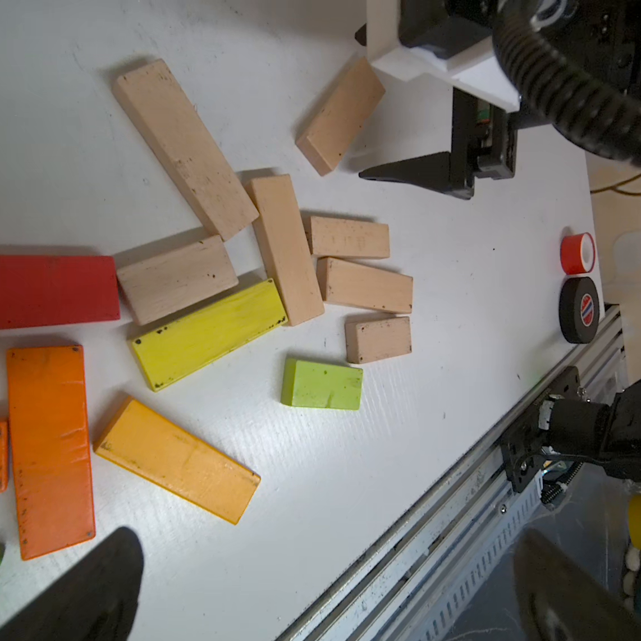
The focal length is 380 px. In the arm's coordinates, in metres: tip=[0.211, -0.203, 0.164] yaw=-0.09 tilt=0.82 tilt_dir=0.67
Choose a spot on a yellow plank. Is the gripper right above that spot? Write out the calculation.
Yellow plank: at (152, 447)
Spot straight below the gripper: (175, 448)
Offset right in the image ≈ -0.011 m
Offset up in the image ≈ 0.002 m
Image right, in the arm's axes = (cos(yaw), sin(yaw)) = (cos(-0.09), sin(-0.09)) = (0.996, -0.090)
Image up, in the arm's axes = (-sin(yaw), cos(yaw)) = (0.090, 0.996)
Move = offset right × image right + offset up × image up = -0.011 × (0.996, -0.090) + 0.002 × (0.090, 0.996) = (-0.011, 0.003) m
Goal = tip + move = (0.211, -0.203) + (-0.011, 0.003) = (0.200, -0.200) m
Length of the move = √((-0.011)² + 0.003²) = 0.011 m
Lined up (within 0.02 m)? 0.011 < 0.02, so yes
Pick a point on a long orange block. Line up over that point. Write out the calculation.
Long orange block: at (47, 387)
Spot straight below the gripper: (175, 448)
Offset right in the image ≈ -0.056 m
Offset up in the image ≈ 0.033 m
Image right, in the arm's axes = (cos(yaw), sin(yaw)) = (cos(-0.09), sin(-0.09)) = (0.996, -0.090)
Image up, in the arm's axes = (-sin(yaw), cos(yaw)) = (0.090, 0.996)
Move = offset right × image right + offset up × image up = -0.056 × (0.996, -0.090) + 0.033 × (0.090, 0.996) = (-0.053, 0.038) m
Goal = tip + move = (0.211, -0.203) + (-0.053, 0.038) = (0.158, -0.165) m
Length of the move = √((-0.053)² + 0.038²) = 0.065 m
Already lined up (within 0.02 m)? 0.065 ≥ 0.02, so no
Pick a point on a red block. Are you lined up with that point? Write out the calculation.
Red block: at (10, 291)
Spot straight below the gripper: (175, 448)
Offset right in the image ≈ -0.071 m
Offset up in the image ≈ 0.072 m
Image right, in the arm's axes = (cos(yaw), sin(yaw)) = (cos(-0.09), sin(-0.09)) = (0.996, -0.090)
Image up, in the arm's axes = (-sin(yaw), cos(yaw)) = (0.090, 0.996)
Move = offset right × image right + offset up × image up = -0.071 × (0.996, -0.090) + 0.072 × (0.090, 0.996) = (-0.064, 0.078) m
Goal = tip + move = (0.211, -0.203) + (-0.064, 0.078) = (0.147, -0.125) m
Length of the move = √((-0.064)² + 0.078²) = 0.101 m
Lined up (within 0.02 m)? 0.101 ≥ 0.02, so no
